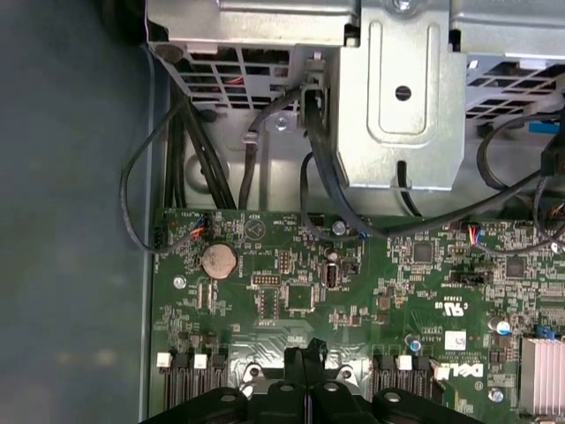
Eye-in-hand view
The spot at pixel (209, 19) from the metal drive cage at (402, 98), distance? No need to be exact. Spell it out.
eight centimetres
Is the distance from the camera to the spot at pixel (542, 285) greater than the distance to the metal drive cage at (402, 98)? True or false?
true
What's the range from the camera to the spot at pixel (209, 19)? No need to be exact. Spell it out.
thirteen centimetres
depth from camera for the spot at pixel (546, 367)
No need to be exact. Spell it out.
twenty-one centimetres
